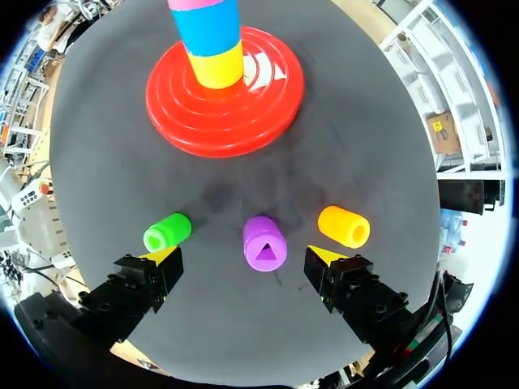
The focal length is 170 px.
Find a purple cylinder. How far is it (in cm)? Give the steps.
Position in the image: (265, 250)
Edges: (243, 244), (286, 244)
Size in pixels = 286 - 243 = 43 px
True size ~ 3.0 cm
Depth = focal length * true size / size in pixels = 170 * 3.0 / 43 = 11.9 cm
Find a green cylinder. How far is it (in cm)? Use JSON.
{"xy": [168, 232], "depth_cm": 12.1}
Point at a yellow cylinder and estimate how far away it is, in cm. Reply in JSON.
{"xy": [343, 226], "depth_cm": 12.3}
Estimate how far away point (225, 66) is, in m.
0.11
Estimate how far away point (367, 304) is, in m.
0.04
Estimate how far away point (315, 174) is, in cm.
16.4
